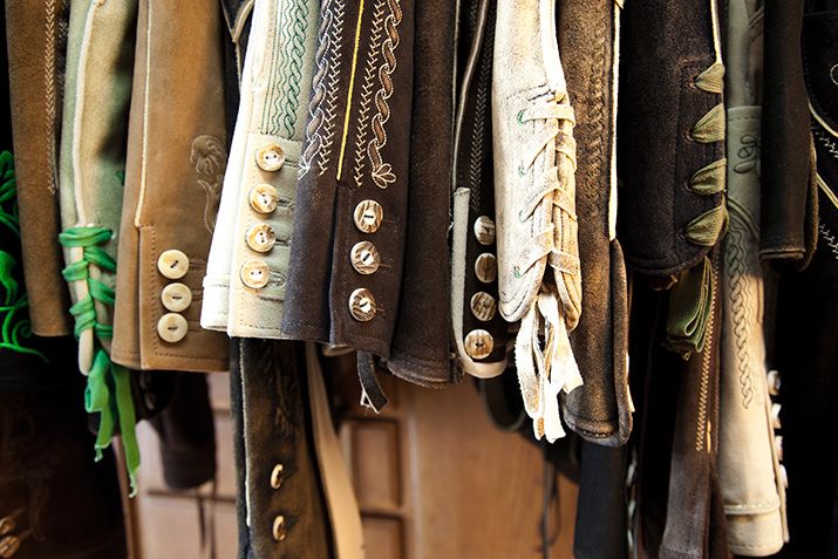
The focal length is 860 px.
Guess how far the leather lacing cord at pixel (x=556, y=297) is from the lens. 20.6 in.
